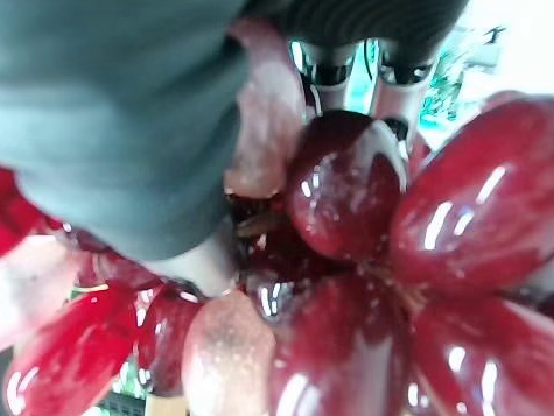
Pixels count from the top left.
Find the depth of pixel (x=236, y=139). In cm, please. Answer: 6 cm
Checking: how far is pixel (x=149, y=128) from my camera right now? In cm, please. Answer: 5 cm
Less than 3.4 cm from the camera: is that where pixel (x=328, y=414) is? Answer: No
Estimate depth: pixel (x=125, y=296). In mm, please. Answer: 111 mm
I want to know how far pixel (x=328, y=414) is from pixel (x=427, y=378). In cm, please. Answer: 2 cm
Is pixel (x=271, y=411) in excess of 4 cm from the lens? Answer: Yes
